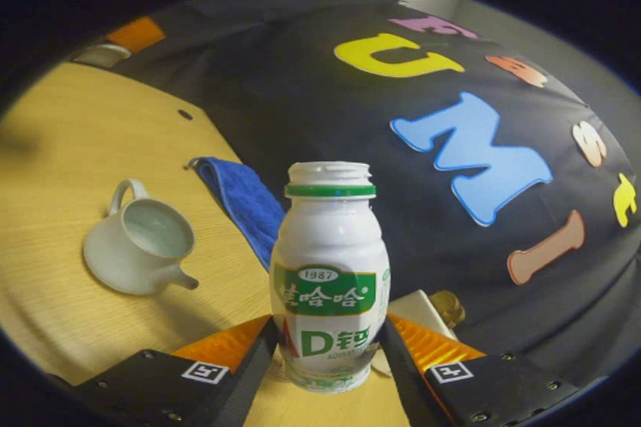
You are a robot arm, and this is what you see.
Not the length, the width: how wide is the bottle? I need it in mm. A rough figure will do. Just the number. 57
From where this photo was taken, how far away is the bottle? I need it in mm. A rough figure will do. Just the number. 95
